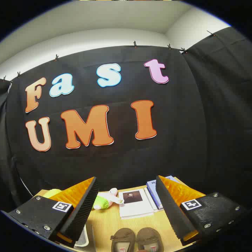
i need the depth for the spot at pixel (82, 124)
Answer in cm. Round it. 77 centimeters
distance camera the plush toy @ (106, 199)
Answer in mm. 439 millimeters
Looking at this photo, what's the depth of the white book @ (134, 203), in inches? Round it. 18 inches
